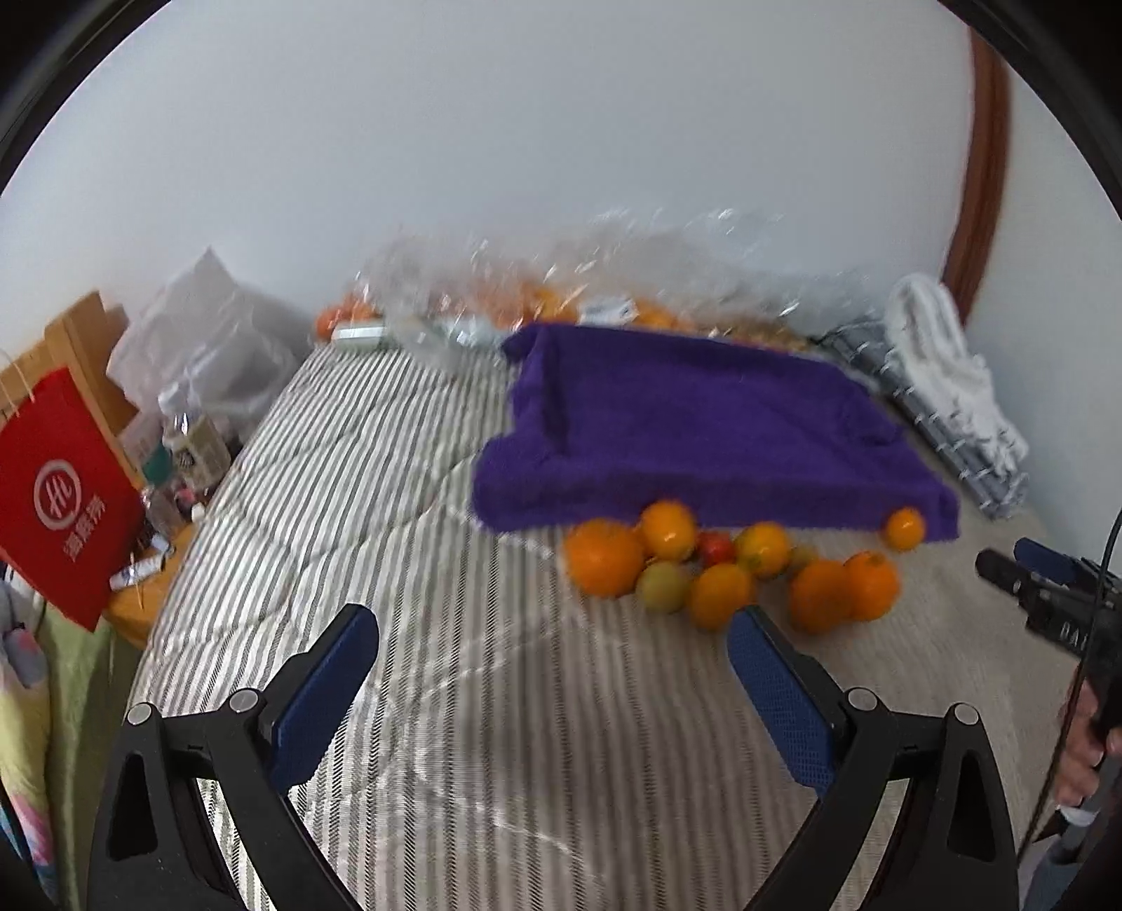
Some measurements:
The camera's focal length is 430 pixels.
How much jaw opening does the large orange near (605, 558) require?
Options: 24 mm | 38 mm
38 mm
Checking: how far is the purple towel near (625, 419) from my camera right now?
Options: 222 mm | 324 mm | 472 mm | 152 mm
324 mm
